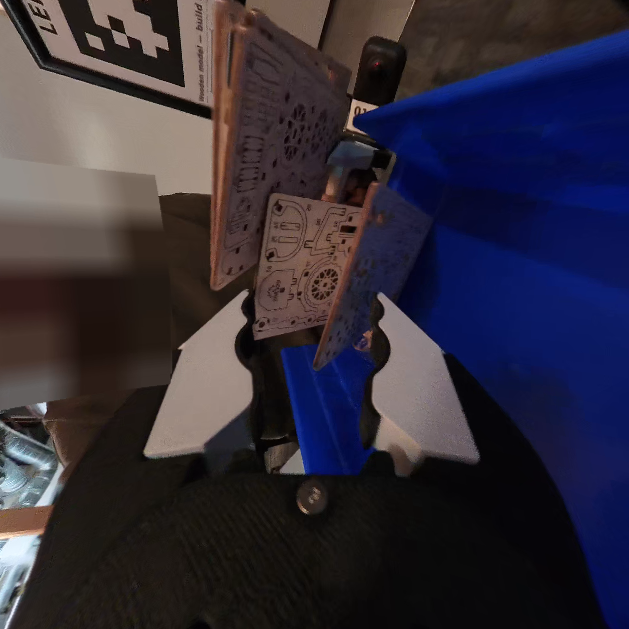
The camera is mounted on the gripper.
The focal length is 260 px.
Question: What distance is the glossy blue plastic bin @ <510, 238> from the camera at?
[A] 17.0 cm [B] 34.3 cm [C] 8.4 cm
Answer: [A]

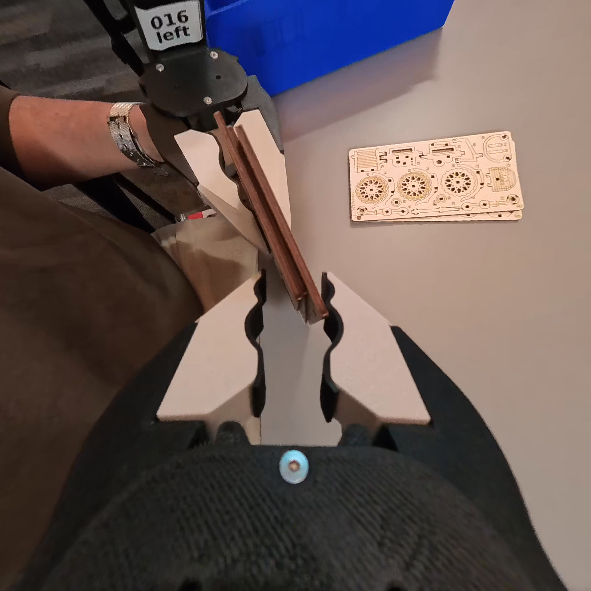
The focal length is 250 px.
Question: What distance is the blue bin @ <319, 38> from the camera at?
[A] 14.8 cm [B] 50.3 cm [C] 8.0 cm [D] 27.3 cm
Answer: [D]

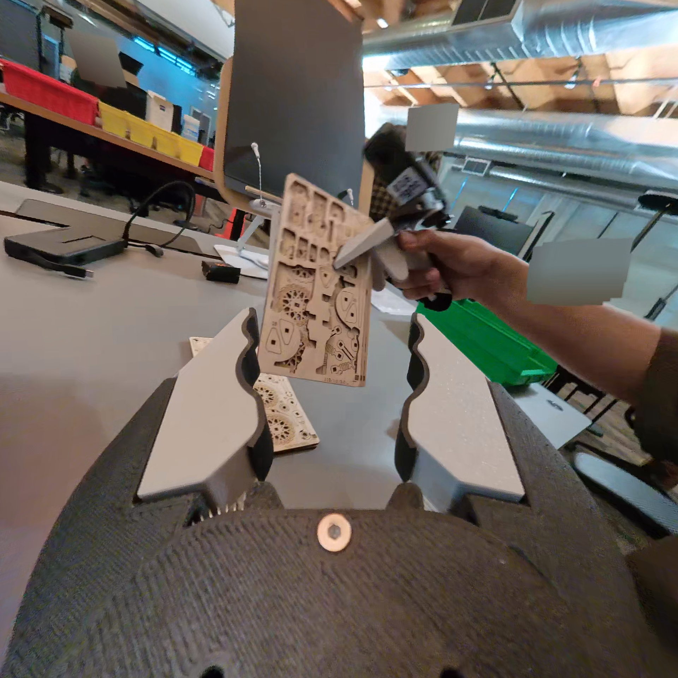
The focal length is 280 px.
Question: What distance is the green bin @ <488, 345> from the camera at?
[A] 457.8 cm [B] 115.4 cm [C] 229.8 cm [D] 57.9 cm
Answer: [D]

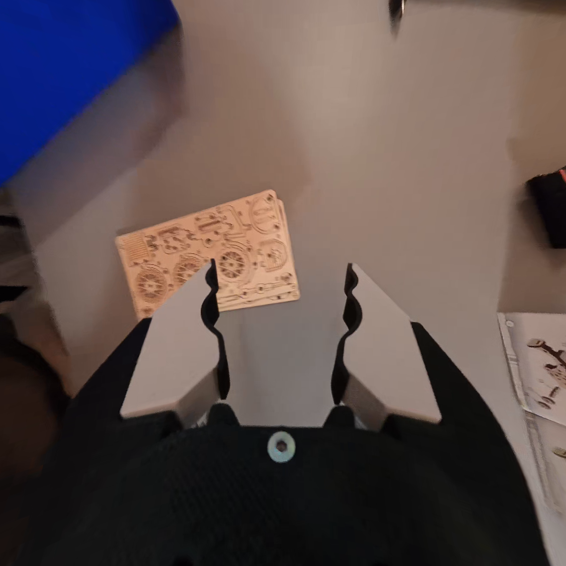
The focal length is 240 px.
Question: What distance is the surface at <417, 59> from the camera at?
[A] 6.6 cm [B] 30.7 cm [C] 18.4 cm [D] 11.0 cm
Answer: [C]

